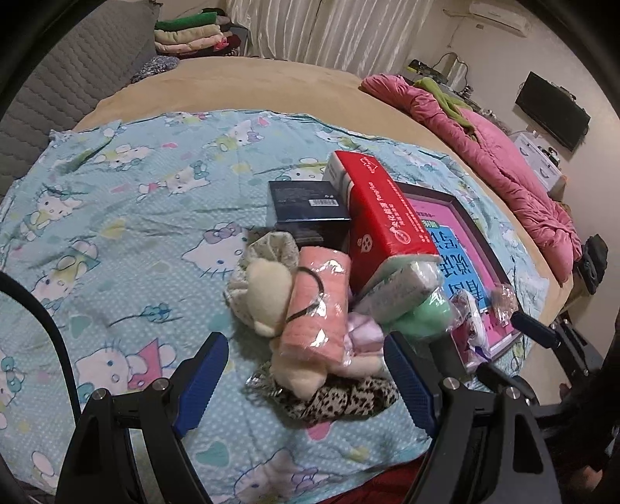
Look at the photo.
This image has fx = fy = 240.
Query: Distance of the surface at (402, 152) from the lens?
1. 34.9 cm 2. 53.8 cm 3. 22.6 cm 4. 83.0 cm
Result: 2.
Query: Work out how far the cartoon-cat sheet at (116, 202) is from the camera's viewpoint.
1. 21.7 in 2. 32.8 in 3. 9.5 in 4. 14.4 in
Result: 3.
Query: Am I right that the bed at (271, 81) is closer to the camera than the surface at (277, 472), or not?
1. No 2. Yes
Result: 1.
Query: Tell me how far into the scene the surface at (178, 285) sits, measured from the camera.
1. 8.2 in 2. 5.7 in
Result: 1.
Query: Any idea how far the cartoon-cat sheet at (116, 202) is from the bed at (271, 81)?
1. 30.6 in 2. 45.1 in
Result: 1.
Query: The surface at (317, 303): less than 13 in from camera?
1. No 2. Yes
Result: 2.
